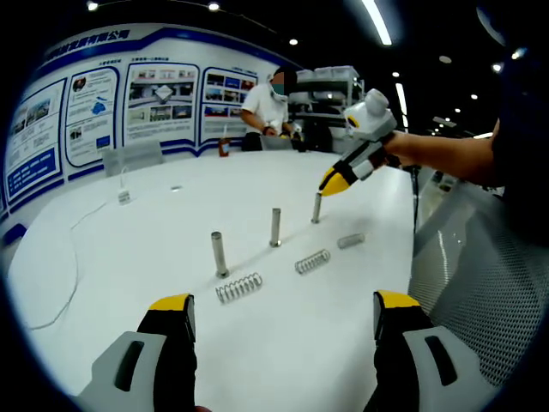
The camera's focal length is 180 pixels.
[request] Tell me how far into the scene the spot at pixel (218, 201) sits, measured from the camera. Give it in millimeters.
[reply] 409
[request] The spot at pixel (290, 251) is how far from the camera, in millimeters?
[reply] 259
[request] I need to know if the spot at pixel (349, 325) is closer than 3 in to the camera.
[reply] Nope
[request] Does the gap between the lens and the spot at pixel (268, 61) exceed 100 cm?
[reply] Yep
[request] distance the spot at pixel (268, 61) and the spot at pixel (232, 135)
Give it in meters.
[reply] 1.512
